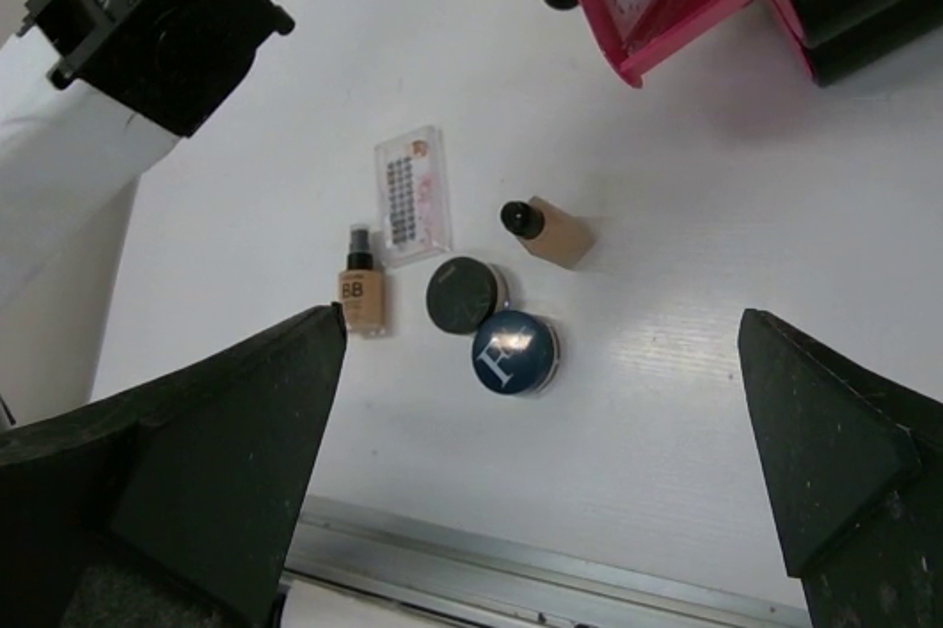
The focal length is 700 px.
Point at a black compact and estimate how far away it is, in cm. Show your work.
Location: (467, 290)
Opposite edges: (431, 320), (494, 269)
Size in the image = sqrt((494 - 431)^2 + (320 - 269)^2) = 81 px
True size: about 6.6 cm
Distance from the camera = focal length * true size / size in the image = 700 * 6.6 / 81 = 57.0 cm
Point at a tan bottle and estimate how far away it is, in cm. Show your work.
Location: (551, 233)
Opposite edges: (533, 254), (557, 210)
Size in the image = sqrt((557 - 533)^2 + (254 - 210)^2) = 50 px
True size: about 3.5 cm
Distance from the camera = focal length * true size / size in the image = 700 * 3.5 / 50 = 49.0 cm
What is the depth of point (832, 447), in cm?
9.7
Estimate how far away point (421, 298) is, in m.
0.595
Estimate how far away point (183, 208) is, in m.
0.761
